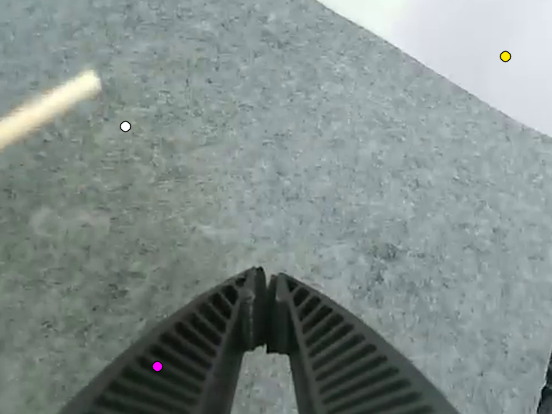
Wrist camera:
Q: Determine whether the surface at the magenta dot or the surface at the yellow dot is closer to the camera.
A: surface at the magenta dot
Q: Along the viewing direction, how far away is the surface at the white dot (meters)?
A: 0.283
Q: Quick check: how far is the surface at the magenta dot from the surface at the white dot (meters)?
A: 0.213
